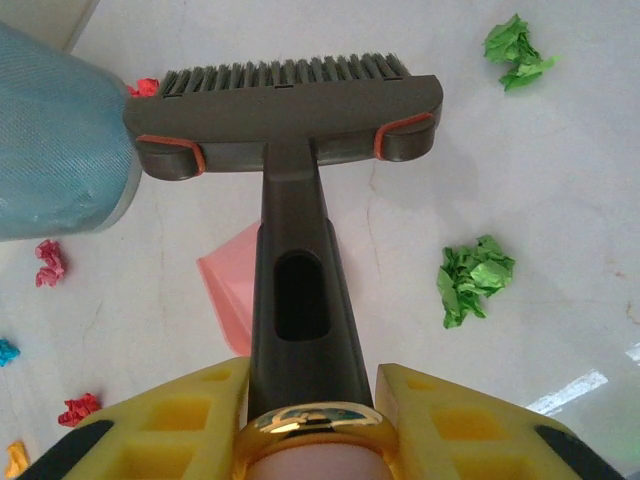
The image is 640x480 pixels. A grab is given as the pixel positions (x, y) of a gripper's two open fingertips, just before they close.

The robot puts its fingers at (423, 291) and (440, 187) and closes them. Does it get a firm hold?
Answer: No

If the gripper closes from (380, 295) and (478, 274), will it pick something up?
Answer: No

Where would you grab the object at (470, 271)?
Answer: [[427, 255], [517, 297]]

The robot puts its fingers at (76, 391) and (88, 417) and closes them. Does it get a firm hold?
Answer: Yes

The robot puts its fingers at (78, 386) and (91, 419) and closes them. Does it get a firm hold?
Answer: Yes

